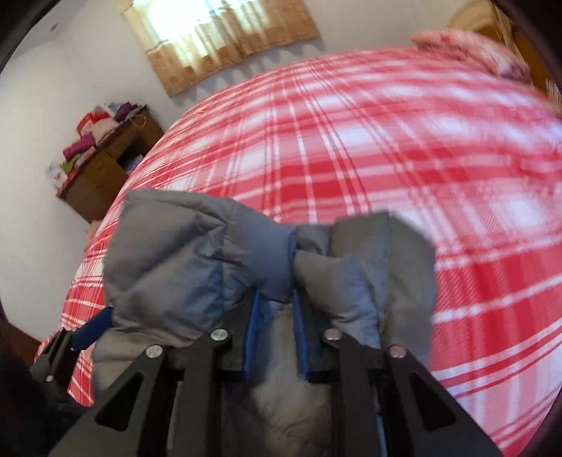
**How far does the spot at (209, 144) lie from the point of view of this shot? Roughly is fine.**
0.40 m from the camera.

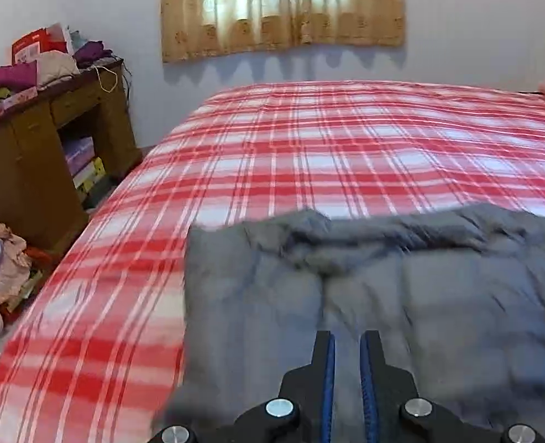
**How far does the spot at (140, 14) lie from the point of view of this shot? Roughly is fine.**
1.77 m from the camera.

